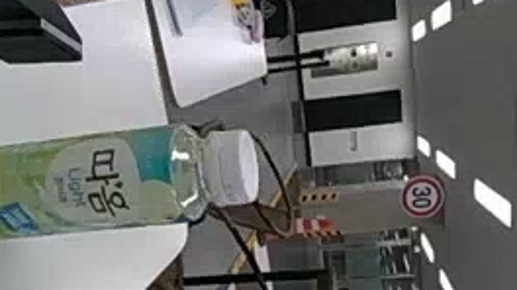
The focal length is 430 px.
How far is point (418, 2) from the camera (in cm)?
807.2
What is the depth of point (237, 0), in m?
1.419
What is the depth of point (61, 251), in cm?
35.4
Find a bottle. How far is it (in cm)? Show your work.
Position in the image: (63, 185)
Endpoints: (90, 136), (98, 228)
Span in the image = √((98 - 90)² + (228 - 136)²) = 92 px
Physical span ≈ 4.9 cm
Depth = focal length × physical span / span in the image = 430 × 4.9 / 92 = 22.9 cm
